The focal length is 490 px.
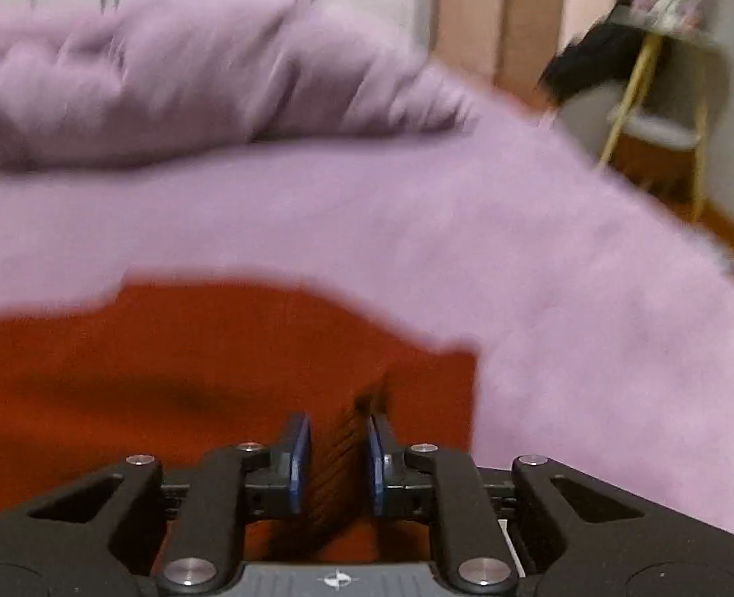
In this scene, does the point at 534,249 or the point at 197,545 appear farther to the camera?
the point at 534,249

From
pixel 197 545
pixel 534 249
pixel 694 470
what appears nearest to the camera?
pixel 197 545

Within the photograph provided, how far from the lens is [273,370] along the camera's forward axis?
7.75 inches

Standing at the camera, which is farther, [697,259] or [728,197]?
[728,197]

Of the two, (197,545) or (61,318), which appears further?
(61,318)

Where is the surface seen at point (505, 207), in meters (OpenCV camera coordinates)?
(0.109, -0.071, 0.377)

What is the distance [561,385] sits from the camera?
22.6cm

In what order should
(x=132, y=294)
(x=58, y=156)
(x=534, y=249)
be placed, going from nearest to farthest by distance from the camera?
(x=132, y=294), (x=534, y=249), (x=58, y=156)

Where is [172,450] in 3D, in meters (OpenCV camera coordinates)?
(-0.069, 0.054, 0.162)

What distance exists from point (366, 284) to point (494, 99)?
20.28 inches

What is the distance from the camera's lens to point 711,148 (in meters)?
1.578

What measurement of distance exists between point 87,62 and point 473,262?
0.453 meters

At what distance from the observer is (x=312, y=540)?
0.435ft

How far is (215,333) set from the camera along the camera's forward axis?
233mm

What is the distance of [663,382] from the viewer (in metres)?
0.224

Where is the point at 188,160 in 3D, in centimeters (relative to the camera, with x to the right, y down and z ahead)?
(-17.4, -13.6, 45.6)

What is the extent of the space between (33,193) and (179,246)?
0.781ft

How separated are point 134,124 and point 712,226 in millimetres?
2010

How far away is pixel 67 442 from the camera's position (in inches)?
6.12

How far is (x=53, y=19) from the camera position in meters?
0.725

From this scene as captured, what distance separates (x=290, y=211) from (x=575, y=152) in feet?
1.179

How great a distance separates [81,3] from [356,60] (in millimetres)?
1816

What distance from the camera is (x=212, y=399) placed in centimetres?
18.0
